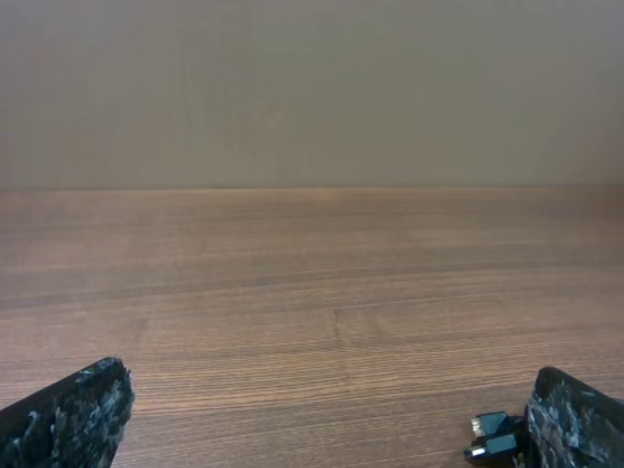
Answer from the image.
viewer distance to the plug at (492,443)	25.0 cm
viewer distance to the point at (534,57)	57.2 cm
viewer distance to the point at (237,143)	59.1 cm
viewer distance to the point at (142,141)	57.5 cm
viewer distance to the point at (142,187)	60.4 cm
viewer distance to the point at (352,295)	40.4 cm
